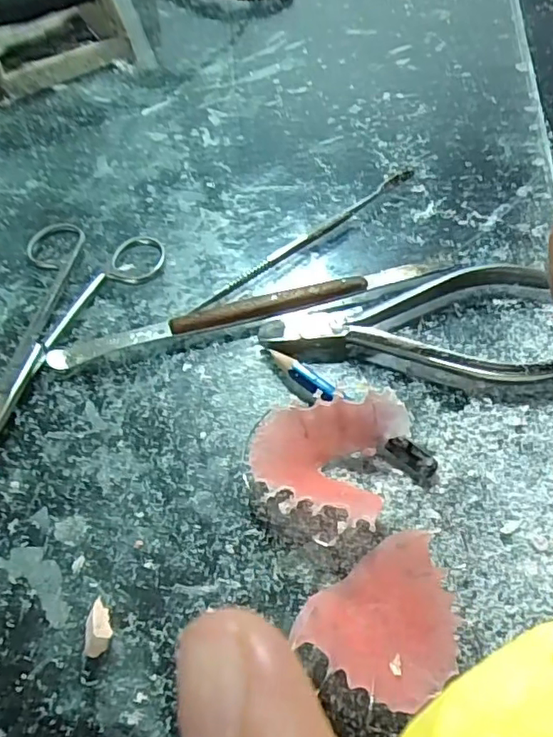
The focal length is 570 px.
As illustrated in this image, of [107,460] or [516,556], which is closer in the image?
[516,556]

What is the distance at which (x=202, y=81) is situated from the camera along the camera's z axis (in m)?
0.36

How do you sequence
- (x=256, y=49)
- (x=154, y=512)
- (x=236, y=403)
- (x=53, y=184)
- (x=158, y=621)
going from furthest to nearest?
(x=256, y=49)
(x=53, y=184)
(x=236, y=403)
(x=154, y=512)
(x=158, y=621)

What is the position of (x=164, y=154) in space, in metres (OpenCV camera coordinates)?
(-0.062, -0.119, 0.317)

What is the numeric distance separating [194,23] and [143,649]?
42.0 cm

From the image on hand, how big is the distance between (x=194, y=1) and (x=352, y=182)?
25.1cm

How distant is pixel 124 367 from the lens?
0.23 meters

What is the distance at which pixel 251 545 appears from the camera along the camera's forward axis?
18.5 cm

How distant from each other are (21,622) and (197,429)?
82mm

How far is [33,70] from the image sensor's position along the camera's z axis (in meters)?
0.36

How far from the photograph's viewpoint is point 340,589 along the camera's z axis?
6.67 inches

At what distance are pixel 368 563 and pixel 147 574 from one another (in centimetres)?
6.9

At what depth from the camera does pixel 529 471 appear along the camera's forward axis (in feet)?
0.64

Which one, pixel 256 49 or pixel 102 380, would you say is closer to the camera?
pixel 102 380

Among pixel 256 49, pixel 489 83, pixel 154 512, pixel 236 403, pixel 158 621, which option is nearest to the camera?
pixel 158 621

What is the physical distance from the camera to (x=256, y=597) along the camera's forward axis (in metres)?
0.17

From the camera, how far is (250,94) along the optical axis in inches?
13.86

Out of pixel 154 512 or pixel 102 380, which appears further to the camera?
pixel 102 380

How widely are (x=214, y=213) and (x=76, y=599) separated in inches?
7.27

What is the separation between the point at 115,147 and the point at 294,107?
0.11 metres

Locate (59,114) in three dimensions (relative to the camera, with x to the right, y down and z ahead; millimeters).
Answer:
(-131, -153, 344)

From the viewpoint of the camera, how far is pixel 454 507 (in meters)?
0.19

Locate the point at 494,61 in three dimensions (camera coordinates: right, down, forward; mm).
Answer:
(138, -194, 362)
